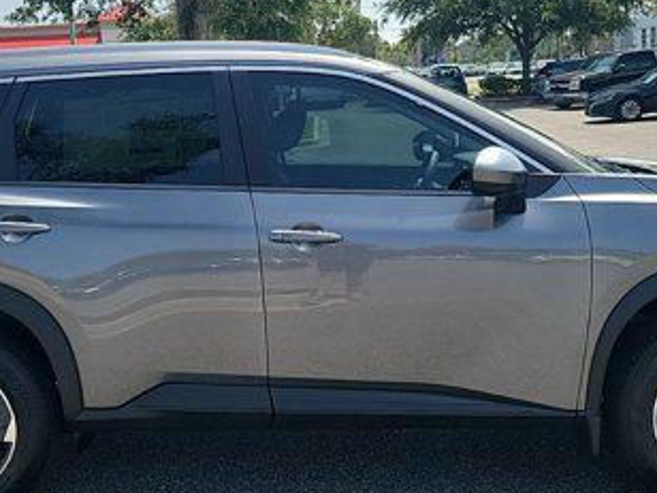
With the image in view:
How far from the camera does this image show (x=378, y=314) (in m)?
3.63

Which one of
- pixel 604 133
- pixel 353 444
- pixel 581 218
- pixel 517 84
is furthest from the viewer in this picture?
pixel 517 84

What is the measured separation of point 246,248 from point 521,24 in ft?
139

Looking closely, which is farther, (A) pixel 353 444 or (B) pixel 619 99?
(B) pixel 619 99

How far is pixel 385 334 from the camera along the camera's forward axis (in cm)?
364

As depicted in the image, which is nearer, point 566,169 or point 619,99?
point 566,169

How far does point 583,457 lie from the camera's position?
436 centimetres

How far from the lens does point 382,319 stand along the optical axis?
3631mm

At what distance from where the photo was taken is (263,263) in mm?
3616

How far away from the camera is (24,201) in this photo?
3.71m

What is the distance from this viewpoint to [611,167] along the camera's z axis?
4.16 meters

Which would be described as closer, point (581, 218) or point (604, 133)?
point (581, 218)

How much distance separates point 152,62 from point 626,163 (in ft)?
6.75

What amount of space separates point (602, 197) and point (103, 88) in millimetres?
1889

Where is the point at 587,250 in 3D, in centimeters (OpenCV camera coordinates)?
(91, 1, 361)

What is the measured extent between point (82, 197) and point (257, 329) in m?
0.81

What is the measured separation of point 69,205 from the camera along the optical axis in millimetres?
3692

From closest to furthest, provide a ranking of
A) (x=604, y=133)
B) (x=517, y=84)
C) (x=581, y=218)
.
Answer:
1. (x=581, y=218)
2. (x=604, y=133)
3. (x=517, y=84)

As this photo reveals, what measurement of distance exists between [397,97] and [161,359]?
130cm

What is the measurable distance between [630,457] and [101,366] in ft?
6.42

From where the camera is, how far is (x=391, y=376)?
3.68 metres

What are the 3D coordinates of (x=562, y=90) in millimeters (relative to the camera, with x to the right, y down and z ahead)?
(8367, -5586, 36823)

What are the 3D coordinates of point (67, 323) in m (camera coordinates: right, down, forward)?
(-0.95, 0.28, 3.67)
